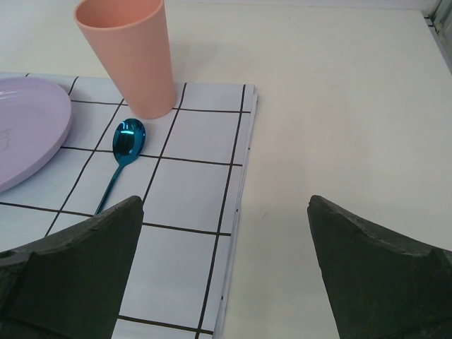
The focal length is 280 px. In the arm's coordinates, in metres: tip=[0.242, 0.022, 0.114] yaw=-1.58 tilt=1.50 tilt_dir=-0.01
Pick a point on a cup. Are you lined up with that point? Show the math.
Cup: pixel (124, 31)
Where the gripper would land, going straight down: (234, 263)
Offset right in the image ≈ -0.091 m
Offset up in the image ≈ 0.173 m
Image right, in the arm's axes = (cos(yaw), sin(yaw)) = (cos(-1.58), sin(-1.58)) = (-0.009, -1.000)
Image up, in the arm's axes = (-sin(yaw), cos(yaw)) = (1.000, -0.009)
Move = offset right × image right + offset up × image up = -0.091 × (-0.009, -1.000) + 0.173 × (1.000, -0.009) = (0.174, 0.089) m
Goal = tip + move = (0.242, 0.022) + (0.174, 0.089) = (0.416, 0.111) m
Length of the move = √(0.174² + 0.089²) = 0.195 m
Lined up (within 0.02 m)? 0.195 ≥ 0.02, so no
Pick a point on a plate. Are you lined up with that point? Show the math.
Plate: pixel (35, 106)
Where the gripper would land, going straight down: (234, 263)
Offset right in the image ≈ -0.266 m
Offset up in the image ≈ 0.213 m
Image right, in the arm's axes = (cos(yaw), sin(yaw)) = (cos(-1.58), sin(-1.58)) = (-0.009, -1.000)
Image up, in the arm's axes = (-sin(yaw), cos(yaw)) = (1.000, -0.009)
Move = offset right × image right + offset up × image up = -0.266 × (-0.009, -1.000) + 0.213 × (1.000, -0.009) = (0.215, 0.264) m
Goal = tip + move = (0.242, 0.022) + (0.215, 0.264) = (0.457, 0.286) m
Length of the move = √(0.215² + 0.264²) = 0.340 m
Lined up (within 0.02 m)? 0.340 ≥ 0.02, so no
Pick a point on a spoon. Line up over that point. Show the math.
Spoon: pixel (129, 138)
Where the gripper would land, going straight down: (234, 263)
Offset right in the image ≈ -0.113 m
Offset up in the image ≈ 0.134 m
Image right, in the arm's axes = (cos(yaw), sin(yaw)) = (cos(-1.58), sin(-1.58)) = (-0.009, -1.000)
Image up, in the arm's axes = (-sin(yaw), cos(yaw)) = (1.000, -0.009)
Move = offset right × image right + offset up × image up = -0.113 × (-0.009, -1.000) + 0.134 × (1.000, -0.009) = (0.135, 0.112) m
Goal = tip + move = (0.242, 0.022) + (0.135, 0.112) = (0.377, 0.134) m
Length of the move = √(0.135² + 0.112²) = 0.175 m
Lined up to begin with (within 0.02 m)? 0.175 ≥ 0.02, so no
